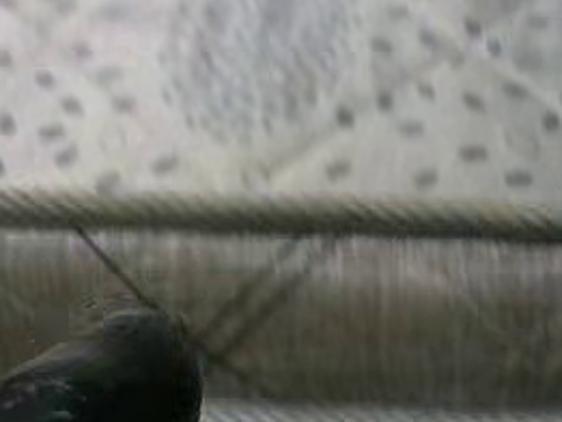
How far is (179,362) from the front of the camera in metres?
0.10

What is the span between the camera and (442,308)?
0.26m

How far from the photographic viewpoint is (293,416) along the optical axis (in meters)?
0.28

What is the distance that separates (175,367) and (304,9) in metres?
0.24

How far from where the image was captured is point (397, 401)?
27.3cm

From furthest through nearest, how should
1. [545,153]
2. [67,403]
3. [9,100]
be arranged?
1. [9,100]
2. [545,153]
3. [67,403]

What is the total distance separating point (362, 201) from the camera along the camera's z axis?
265 mm

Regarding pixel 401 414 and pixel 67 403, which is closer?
pixel 67 403

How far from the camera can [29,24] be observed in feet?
1.10

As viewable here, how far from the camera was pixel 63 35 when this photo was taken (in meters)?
0.33

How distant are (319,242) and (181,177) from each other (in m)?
0.05

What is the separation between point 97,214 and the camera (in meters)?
0.28

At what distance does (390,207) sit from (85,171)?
95mm

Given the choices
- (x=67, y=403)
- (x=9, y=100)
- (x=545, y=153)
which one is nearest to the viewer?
(x=67, y=403)

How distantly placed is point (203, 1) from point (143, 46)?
0.097ft

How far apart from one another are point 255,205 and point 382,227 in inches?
1.51

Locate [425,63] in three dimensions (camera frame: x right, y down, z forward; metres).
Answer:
(0.049, -0.049, 0.298)

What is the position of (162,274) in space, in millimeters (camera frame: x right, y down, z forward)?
(-34, 19, 268)

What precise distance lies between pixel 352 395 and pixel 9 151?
5.17 inches

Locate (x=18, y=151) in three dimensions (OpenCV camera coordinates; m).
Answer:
(-0.081, -0.017, 0.294)

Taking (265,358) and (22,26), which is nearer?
(265,358)

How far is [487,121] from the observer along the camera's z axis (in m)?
0.28

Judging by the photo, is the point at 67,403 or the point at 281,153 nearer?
the point at 67,403
